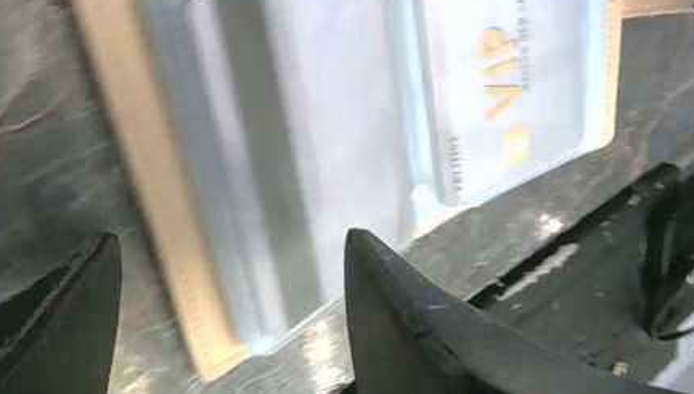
Locate a grey striped card with one point. (293, 111)
From where the camera stands, is the surface at (689, 198) or the surface at (442, 283) closer? The surface at (442, 283).
From the viewpoint of this shot, is the surface at (567, 240) under 0.17 meters away? No.
Where in the image can you see the VIP card? (511, 47)
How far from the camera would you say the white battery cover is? I can't spot any white battery cover.
